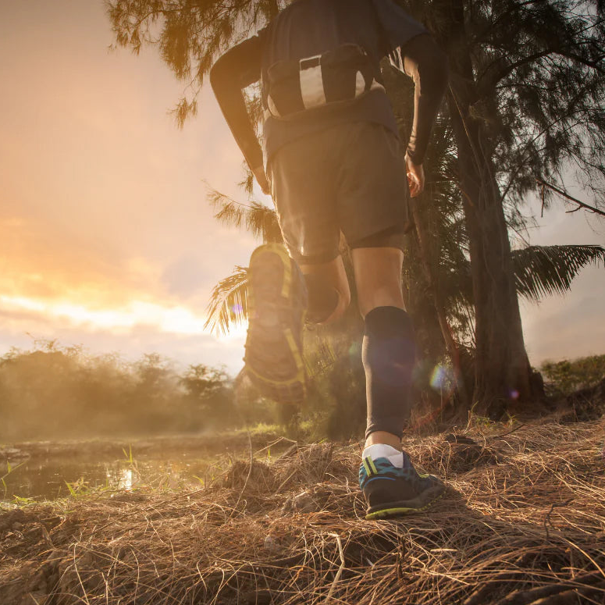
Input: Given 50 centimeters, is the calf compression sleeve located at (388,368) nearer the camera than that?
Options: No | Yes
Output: No
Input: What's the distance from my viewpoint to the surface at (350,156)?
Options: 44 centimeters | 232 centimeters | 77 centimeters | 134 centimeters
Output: 134 centimeters
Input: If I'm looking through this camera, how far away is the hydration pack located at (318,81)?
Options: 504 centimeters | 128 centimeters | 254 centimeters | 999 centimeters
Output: 128 centimeters
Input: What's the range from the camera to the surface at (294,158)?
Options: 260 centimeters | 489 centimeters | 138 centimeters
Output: 138 centimeters
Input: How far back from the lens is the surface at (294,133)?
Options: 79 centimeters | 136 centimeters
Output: 136 centimeters
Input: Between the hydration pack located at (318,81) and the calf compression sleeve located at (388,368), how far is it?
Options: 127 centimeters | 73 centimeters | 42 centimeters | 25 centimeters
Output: 73 centimeters
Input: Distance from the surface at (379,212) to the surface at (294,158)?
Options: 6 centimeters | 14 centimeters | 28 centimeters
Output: 28 centimeters
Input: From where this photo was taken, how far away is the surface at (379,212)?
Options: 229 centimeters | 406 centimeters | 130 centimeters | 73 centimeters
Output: 130 centimeters
